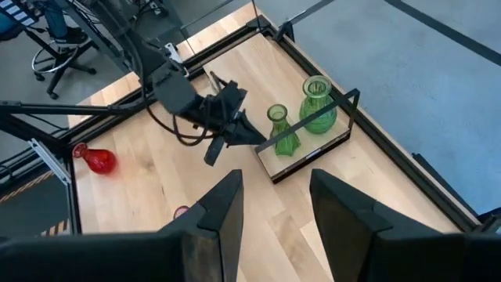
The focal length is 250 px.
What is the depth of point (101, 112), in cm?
73.6
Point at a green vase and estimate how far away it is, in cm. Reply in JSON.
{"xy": [317, 86], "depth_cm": 45.7}
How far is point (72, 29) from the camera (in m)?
2.266
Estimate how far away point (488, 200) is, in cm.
116.4
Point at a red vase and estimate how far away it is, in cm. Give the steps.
Location: (99, 159)
Endpoints: (90, 169), (96, 149)
Size in pixels = √((96 - 90)² + (169 - 149)²) = 21 px
True size ≈ 5.3 cm
Distance = focal length · true size / size in pixels = 250 · 5.3 / 21 = 63.1 cm
